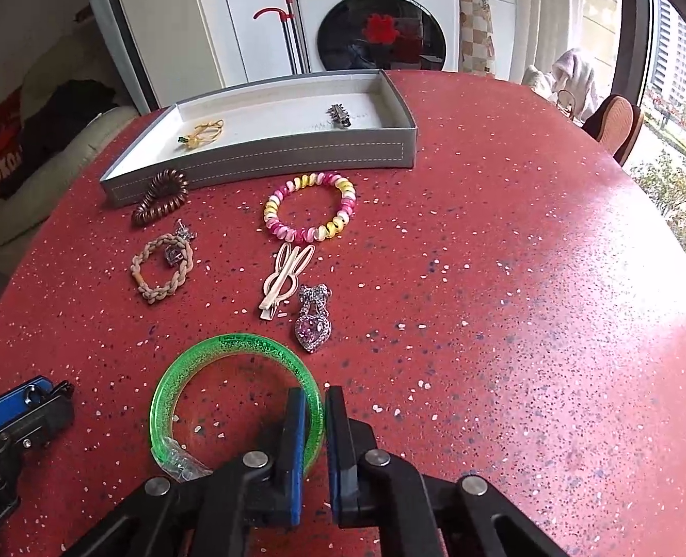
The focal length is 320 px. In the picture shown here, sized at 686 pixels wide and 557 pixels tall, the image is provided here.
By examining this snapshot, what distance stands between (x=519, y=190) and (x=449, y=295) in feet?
0.452

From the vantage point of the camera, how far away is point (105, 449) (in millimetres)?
116

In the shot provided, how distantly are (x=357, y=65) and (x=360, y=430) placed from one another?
52.58 inches

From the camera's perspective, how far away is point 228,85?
36.30 inches

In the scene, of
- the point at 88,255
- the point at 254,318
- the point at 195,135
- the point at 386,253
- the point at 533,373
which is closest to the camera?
the point at 533,373

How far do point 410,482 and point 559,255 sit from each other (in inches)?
7.64

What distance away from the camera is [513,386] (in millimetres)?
132

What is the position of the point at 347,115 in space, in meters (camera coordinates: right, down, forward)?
(0.008, -0.168, 0.297)

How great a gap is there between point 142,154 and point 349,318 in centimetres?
32.2

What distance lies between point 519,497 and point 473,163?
9.96 inches

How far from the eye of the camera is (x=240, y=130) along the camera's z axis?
319mm

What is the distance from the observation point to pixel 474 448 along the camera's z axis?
0.380 feet

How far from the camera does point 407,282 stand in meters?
0.174

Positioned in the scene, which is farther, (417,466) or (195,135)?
(195,135)

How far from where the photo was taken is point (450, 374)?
0.139 metres

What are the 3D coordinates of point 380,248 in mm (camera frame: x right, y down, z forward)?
(23, -18, 191)

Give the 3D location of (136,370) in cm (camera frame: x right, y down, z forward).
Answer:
(-11.8, 5.0, 14.8)

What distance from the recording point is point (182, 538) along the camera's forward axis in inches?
1.81

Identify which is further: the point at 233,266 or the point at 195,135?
the point at 195,135

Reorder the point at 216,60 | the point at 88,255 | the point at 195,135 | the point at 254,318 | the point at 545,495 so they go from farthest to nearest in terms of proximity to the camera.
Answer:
1. the point at 216,60
2. the point at 195,135
3. the point at 88,255
4. the point at 254,318
5. the point at 545,495

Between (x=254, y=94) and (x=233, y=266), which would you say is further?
(x=254, y=94)

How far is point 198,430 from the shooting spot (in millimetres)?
126

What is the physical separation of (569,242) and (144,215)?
333 millimetres
